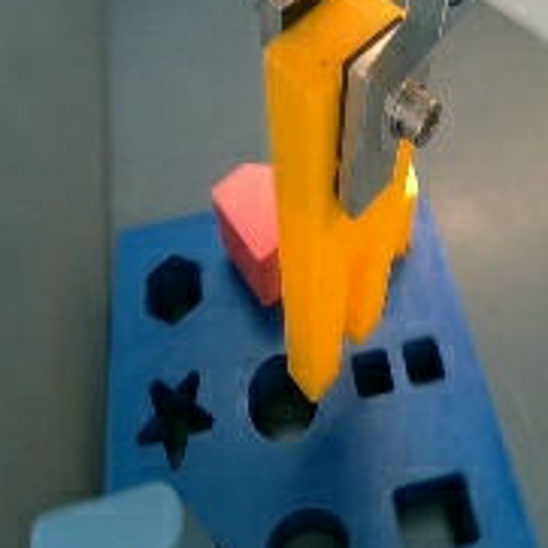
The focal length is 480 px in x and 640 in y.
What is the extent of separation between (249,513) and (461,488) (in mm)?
121

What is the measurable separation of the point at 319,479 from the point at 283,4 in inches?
8.03

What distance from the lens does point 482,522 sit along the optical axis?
0.25 meters

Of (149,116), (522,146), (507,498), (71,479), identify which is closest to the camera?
(507,498)

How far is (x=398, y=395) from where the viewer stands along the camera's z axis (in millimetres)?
283

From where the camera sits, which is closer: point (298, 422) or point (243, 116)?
point (298, 422)

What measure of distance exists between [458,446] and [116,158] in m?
0.35

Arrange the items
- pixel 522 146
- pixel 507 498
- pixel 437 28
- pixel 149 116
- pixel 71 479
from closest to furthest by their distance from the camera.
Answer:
pixel 437 28 → pixel 507 498 → pixel 71 479 → pixel 522 146 → pixel 149 116

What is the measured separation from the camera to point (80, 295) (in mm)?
365

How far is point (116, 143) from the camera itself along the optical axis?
0.46 m

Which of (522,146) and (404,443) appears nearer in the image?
(404,443)

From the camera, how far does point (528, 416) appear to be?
0.32 metres

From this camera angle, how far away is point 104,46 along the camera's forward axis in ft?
1.71

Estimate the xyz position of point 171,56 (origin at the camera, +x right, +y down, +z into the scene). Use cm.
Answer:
(-11.1, -17.7, 51.1)

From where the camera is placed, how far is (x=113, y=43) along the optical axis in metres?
0.53

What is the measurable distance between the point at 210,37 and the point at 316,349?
0.40 meters

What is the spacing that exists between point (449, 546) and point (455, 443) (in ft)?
0.19

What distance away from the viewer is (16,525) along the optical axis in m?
0.27

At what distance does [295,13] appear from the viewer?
122mm

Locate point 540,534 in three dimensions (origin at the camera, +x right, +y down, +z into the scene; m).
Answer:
(0.166, 0.122, 0.288)

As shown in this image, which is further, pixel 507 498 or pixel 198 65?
pixel 198 65

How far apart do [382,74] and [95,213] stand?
0.35m

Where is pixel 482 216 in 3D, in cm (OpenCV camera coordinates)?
(17.8, -3.7, 39.1)
